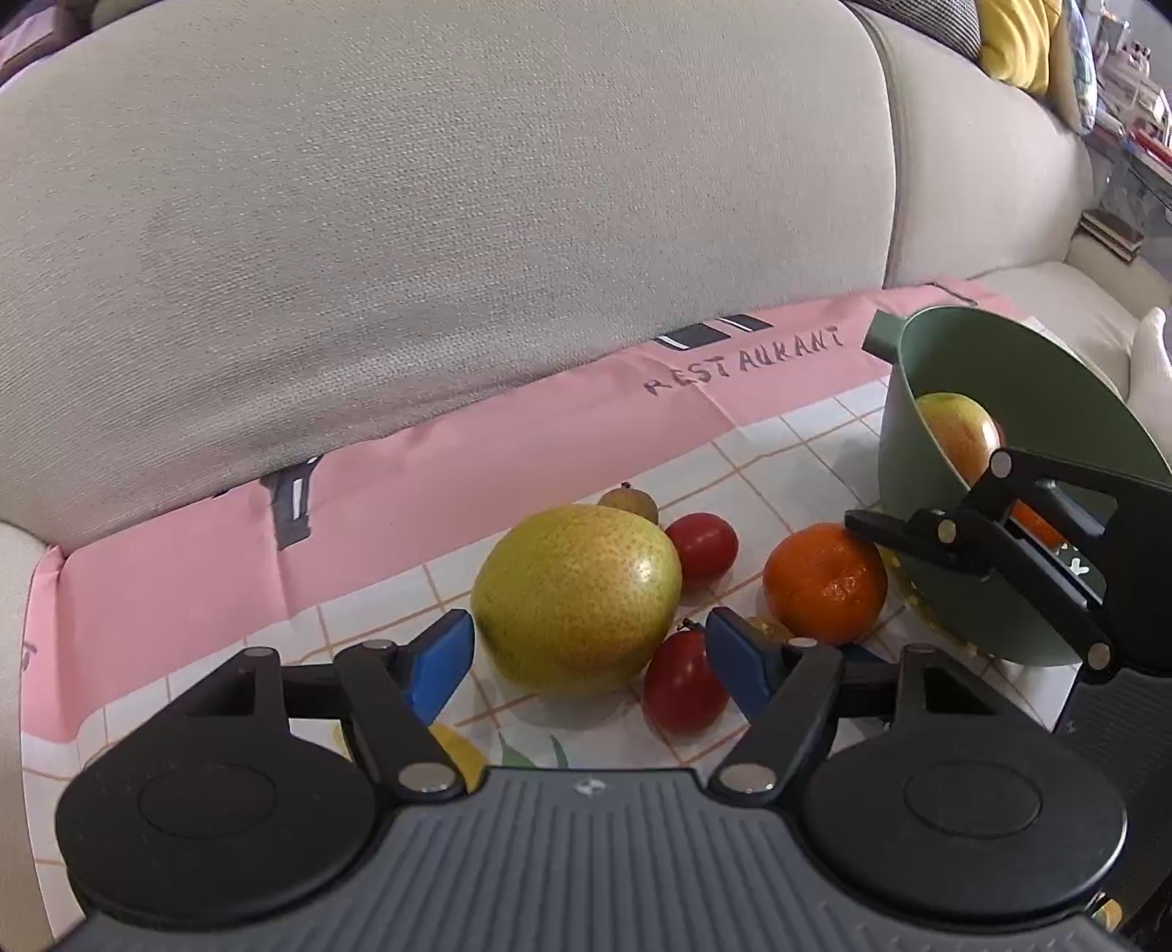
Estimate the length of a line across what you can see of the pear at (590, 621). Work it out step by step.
True span: about 5.8 cm
Opposite edges: (545, 510), (618, 687)
Span in the image = sqrt((618 - 545)^2 + (687 - 510)^2) = 191 px
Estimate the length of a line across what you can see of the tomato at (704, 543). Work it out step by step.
True span: about 2.7 cm
Opposite edges: (694, 512), (716, 579)
Span in the image = sqrt((716 - 694)^2 + (579 - 512)^2) = 71 px
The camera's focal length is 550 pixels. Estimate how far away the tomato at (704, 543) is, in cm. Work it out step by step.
Depth = focal length * true span / span in the image = 550 * 2.7 / 71 = 20.9 cm
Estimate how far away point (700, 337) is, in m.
0.343
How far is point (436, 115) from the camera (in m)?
0.222
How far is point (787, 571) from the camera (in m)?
0.181
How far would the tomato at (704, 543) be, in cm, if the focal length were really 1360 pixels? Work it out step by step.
Depth = focal length * true span / span in the image = 1360 * 2.7 / 71 = 51.7 cm
